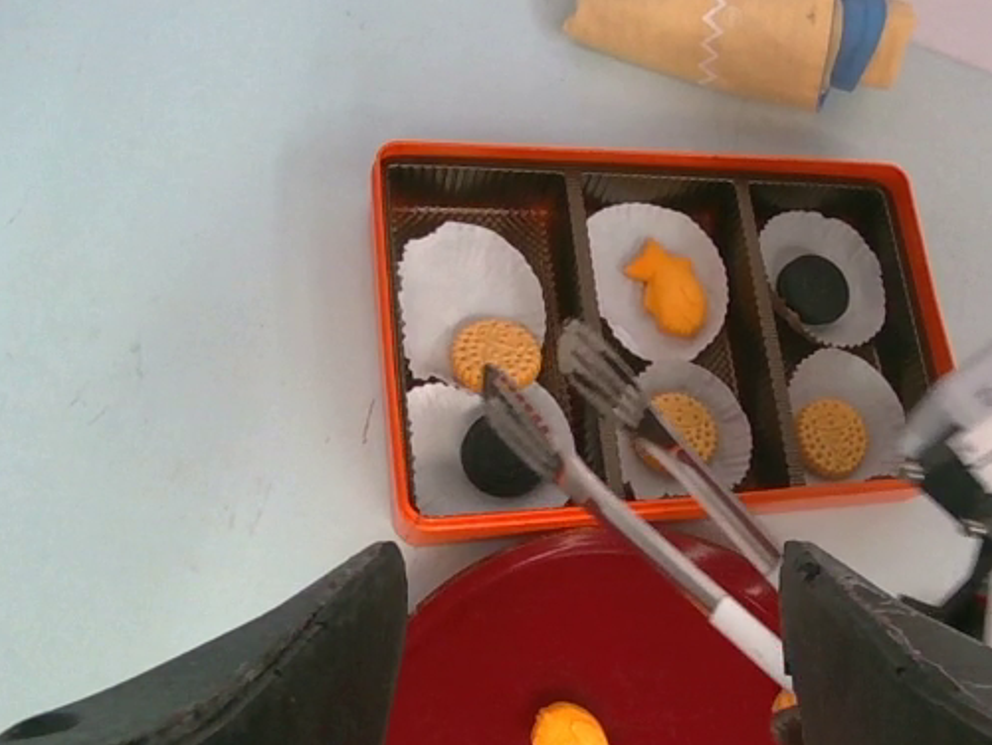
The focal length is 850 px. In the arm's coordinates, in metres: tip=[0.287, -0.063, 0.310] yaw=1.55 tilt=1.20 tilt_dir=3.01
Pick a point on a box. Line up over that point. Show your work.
Box: at (652, 159)
Spot straight below the gripper: (430, 664)
Error right in the image ≈ 0.103 m
Error up in the image ≈ 0.274 m
Image right, in the arm's axes = (cos(yaw), sin(yaw)) = (cos(1.55), sin(1.55)) = (0.021, 1.000)
Image up, in the arm's axes = (-sin(yaw), cos(yaw)) = (-1.000, 0.021)
Move = error right · image right + error up · image up = 0.103 · (0.021, 1.000) + 0.274 · (-1.000, 0.021) = (-0.272, 0.109) m
Target = tip + move = (0.287, -0.063) + (-0.272, 0.109) = (0.015, 0.046) m
Distance to move = √((-0.272)² + 0.109²) = 0.293 m
Lined up before the move (within 0.02 m)? 0.293 ≥ 0.02, so no
